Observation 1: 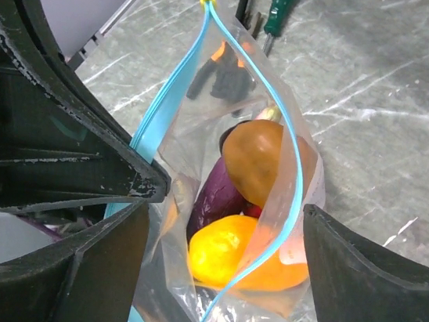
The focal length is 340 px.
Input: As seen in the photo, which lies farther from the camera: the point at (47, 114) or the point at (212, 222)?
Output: the point at (212, 222)
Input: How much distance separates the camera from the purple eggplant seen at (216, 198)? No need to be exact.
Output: around 30 centimetres
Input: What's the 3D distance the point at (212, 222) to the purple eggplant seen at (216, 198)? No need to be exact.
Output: around 2 centimetres
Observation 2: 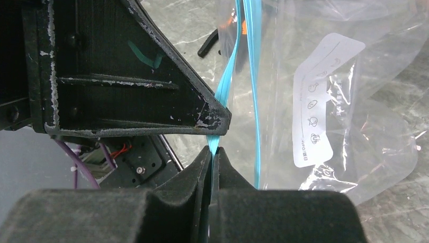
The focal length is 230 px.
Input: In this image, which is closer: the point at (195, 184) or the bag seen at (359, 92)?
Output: the point at (195, 184)
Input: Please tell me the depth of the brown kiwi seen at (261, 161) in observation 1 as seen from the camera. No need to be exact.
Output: around 27 centimetres
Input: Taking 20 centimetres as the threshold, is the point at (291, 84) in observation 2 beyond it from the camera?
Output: yes
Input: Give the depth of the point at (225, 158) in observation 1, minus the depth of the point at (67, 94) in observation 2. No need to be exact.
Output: 19 centimetres
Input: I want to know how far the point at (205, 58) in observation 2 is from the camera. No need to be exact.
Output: around 39 centimetres
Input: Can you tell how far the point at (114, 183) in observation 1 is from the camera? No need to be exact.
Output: around 17 centimetres
